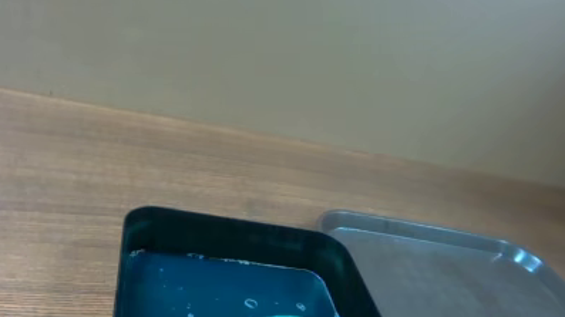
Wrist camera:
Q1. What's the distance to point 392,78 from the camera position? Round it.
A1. Around 0.68 meters.

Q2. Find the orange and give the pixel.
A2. Not in frame.

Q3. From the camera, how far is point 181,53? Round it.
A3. Around 0.58 meters.

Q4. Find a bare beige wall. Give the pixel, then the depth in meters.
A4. 255,12, 0.57 meters

